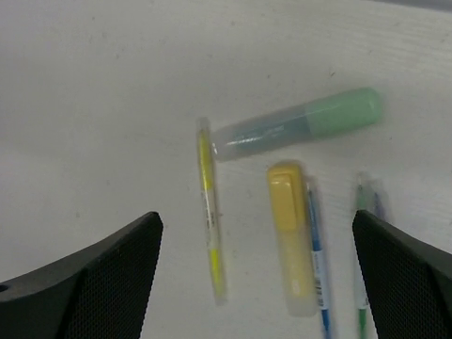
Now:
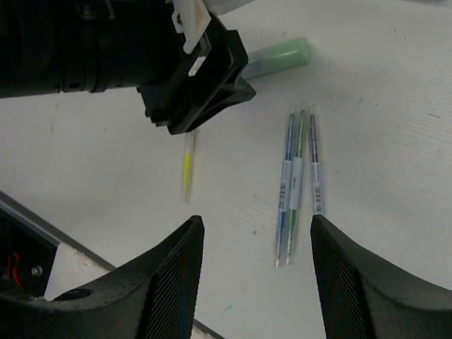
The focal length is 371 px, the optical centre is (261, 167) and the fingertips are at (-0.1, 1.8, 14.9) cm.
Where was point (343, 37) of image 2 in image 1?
[425, 79]
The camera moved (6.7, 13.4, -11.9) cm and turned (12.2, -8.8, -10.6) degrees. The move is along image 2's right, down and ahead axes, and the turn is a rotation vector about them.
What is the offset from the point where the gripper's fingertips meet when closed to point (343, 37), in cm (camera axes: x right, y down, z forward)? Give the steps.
In image 1: (425, 79)
Lens distortion: small
Without the rotation = (425, 79) rotated by (-12.2, 8.8, 10.6) degrees = (502, 194)
Parallax in x = 502 - 343 = 159 px
Pixels from centre = 502 - 261 = 241 px
Depth = (focal length * move right - pixels from centre * move ahead) / parallax = (371 * 6.7 - 241 * (-11.9)) / 159 = (2485.7 - (-2867.9)) / 159 = 5353.6 / 159 = 33.7 cm
Right of the camera = (x - centre x) * depth / focal length = (343 - 261) * 33.7 / 371 = 7.4 cm
Down from the camera = (y - centre y) * depth / focal length = (37 - 167) * 33.7 / 371 = -11.8 cm
From the fingertips = (right, down, depth) - fingertips = (7.4, -11.8, 33.7) - (-0.1, 1.8, 14.9) = (7.5, -13.6, 18.8) cm
Between the fingers? no
